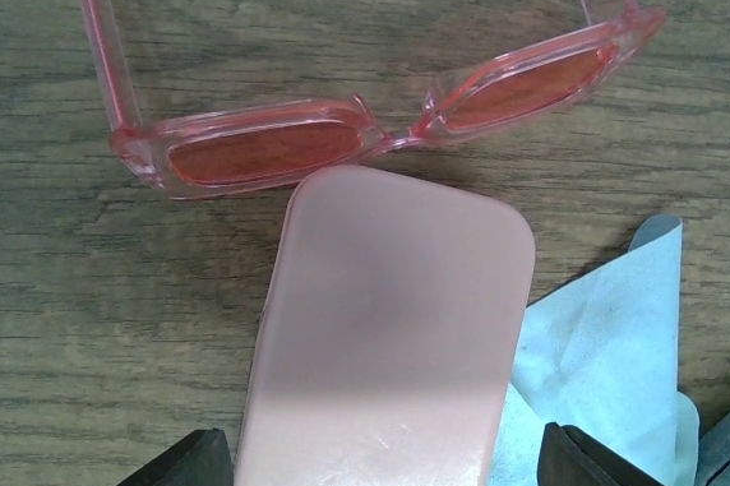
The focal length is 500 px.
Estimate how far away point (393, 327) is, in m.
0.133
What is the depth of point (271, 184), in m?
0.154
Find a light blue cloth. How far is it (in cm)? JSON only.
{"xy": [597, 352], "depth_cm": 16.6}
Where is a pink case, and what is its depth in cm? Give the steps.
Location: (398, 295)
Edge pixels: (254, 362), (500, 417)
Span in the image = √((500 − 254)² + (417 − 362)²) = 252 px
Physical span ≈ 6.9 cm
Depth = focal length × physical span / span in the image = 500 × 6.9 / 252 = 13.7 cm
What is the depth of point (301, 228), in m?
0.129
